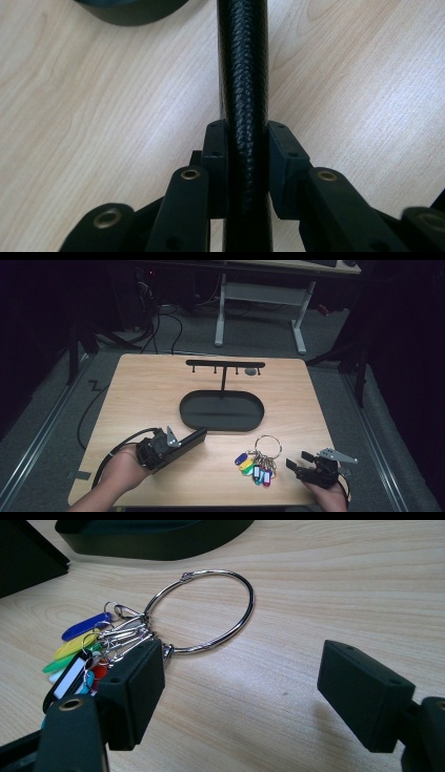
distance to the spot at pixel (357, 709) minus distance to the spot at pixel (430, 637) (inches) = -2
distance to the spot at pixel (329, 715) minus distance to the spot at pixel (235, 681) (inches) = -1
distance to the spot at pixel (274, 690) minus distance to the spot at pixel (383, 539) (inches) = -2
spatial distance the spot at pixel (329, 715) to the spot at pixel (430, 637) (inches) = 3
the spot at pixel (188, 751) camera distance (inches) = 5
